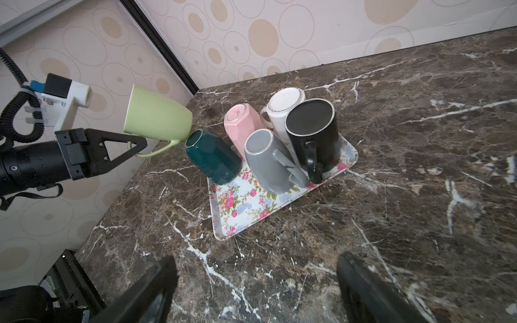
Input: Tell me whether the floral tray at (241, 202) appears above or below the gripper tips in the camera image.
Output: Above
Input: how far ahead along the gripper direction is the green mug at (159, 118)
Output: Around 25 cm
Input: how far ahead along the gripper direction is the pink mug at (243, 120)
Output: Around 27 cm
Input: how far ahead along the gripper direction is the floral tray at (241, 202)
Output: Around 23 cm
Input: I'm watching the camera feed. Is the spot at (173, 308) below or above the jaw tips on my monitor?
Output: Below
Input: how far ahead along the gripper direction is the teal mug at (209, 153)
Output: Around 26 cm
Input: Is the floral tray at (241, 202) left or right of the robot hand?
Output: Left
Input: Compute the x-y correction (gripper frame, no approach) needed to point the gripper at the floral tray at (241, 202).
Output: Left 3 cm, down 15 cm
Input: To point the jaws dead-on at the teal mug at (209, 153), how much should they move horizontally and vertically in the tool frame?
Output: Left 9 cm, down 6 cm
